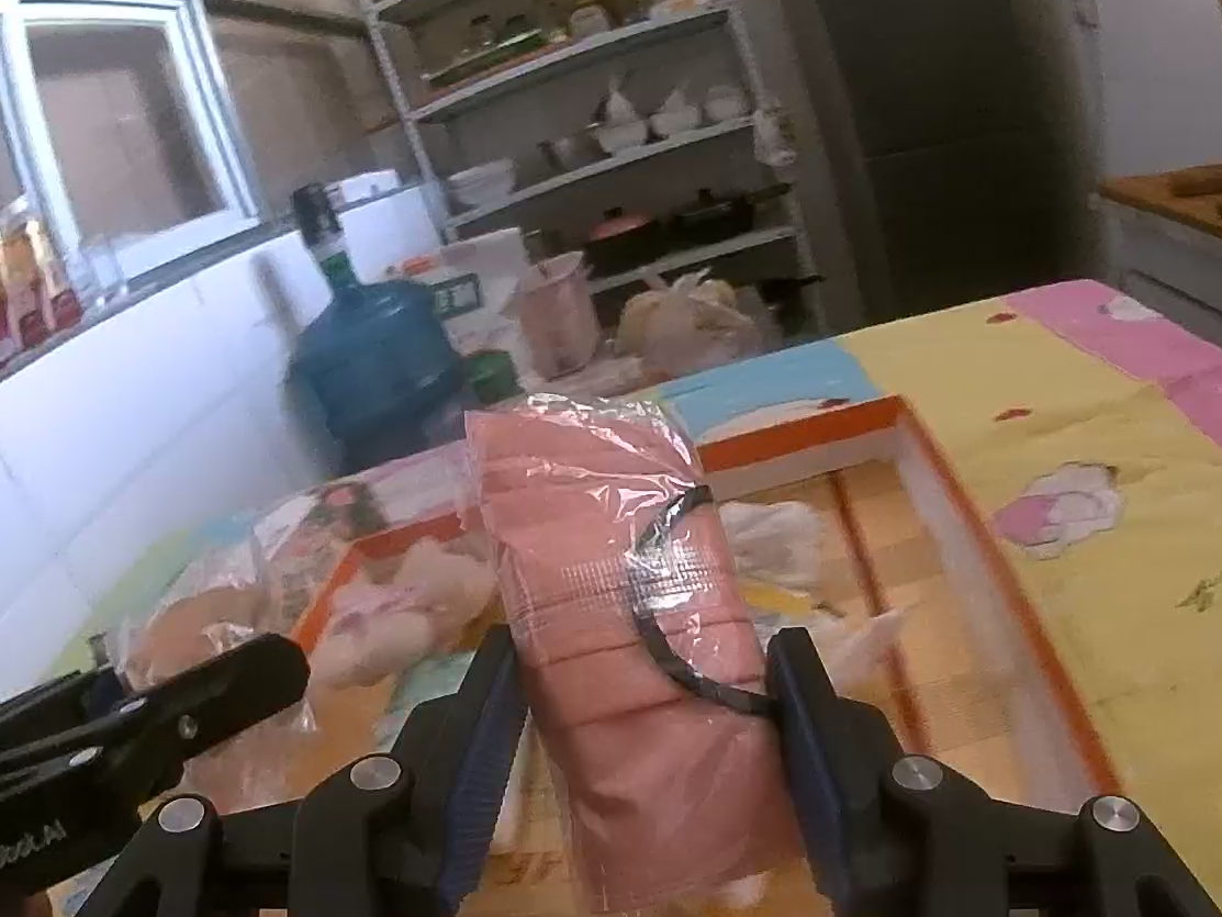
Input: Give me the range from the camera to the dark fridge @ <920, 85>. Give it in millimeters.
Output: 1451 millimeters or so.
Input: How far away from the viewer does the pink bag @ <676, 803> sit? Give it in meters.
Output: Maybe 0.093 meters.
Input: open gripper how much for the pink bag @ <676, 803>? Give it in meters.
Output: It's about 0.038 meters across.
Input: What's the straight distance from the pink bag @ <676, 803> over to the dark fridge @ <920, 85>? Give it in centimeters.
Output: approx 184.1 centimeters
